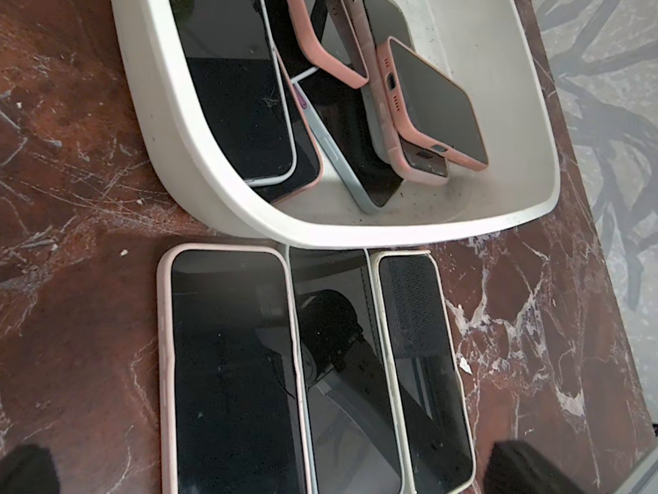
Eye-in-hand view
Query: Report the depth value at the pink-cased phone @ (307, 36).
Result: approximately 0.257 m
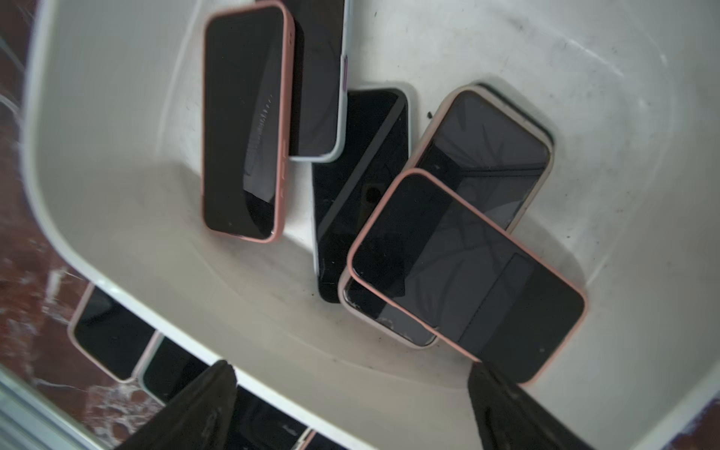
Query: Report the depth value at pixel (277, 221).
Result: approximately 0.177 m
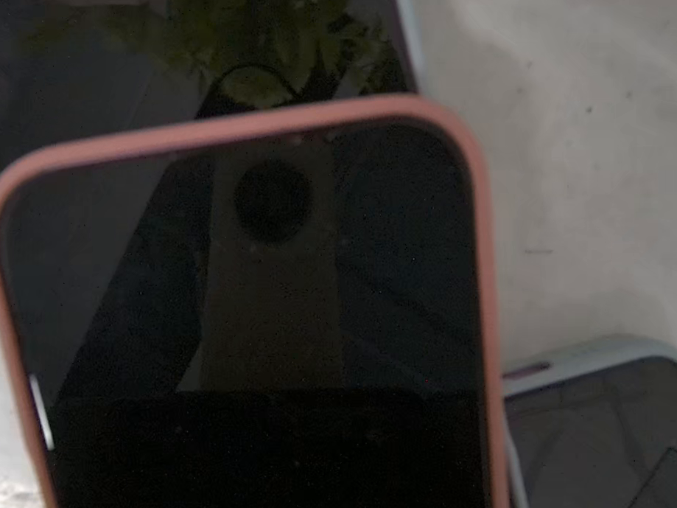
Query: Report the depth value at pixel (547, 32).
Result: approximately 0.101 m
